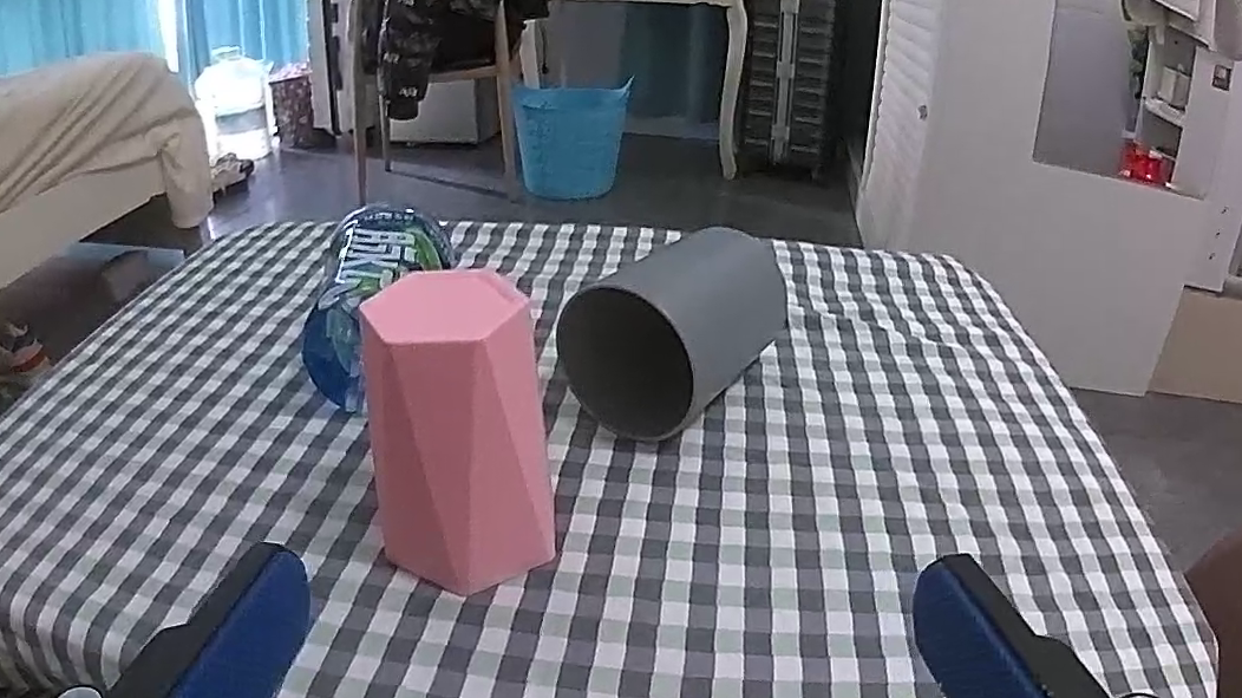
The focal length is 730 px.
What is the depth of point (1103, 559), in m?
0.240
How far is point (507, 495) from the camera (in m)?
0.227
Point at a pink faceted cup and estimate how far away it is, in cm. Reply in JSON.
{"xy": [459, 432], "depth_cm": 20.9}
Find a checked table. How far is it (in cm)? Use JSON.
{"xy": [734, 613], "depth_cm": 23.1}
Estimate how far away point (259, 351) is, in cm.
36.8
